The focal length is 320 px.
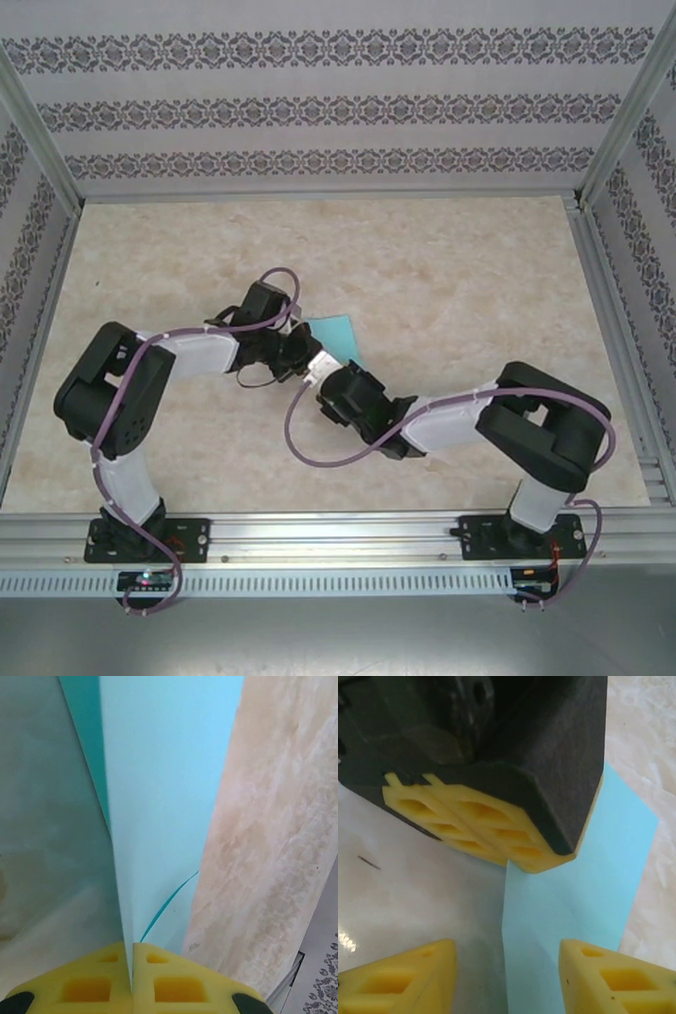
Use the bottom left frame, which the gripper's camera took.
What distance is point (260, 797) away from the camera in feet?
0.688

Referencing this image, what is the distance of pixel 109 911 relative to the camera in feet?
0.414

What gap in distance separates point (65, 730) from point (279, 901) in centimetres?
31.5

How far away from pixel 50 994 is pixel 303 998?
2.465 feet

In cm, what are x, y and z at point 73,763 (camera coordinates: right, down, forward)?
(-2.7, -2.3, 8.9)

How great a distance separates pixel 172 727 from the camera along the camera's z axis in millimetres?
117

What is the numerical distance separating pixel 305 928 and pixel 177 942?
1.479 feet

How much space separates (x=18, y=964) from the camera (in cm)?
9.8

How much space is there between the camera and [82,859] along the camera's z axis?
0.105 metres

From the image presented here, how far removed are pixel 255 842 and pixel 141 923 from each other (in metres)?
0.117

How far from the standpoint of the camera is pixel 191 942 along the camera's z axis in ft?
0.669

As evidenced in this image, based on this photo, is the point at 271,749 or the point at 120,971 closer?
the point at 120,971

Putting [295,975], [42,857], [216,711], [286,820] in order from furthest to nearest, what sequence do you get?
[295,975], [286,820], [216,711], [42,857]

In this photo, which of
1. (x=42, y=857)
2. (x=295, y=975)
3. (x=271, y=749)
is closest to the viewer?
(x=42, y=857)

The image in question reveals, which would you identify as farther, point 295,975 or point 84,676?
point 295,975

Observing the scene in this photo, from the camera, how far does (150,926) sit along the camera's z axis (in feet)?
0.504

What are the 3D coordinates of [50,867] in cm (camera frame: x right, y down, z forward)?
(-3.6, 0.7, 9.6)

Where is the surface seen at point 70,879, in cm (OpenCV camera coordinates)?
(-3.3, 1.1, 10.4)

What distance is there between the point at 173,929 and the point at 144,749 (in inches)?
4.07

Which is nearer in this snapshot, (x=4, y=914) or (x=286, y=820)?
(x=4, y=914)

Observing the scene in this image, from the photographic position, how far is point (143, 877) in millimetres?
135

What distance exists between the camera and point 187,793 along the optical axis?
0.459 feet
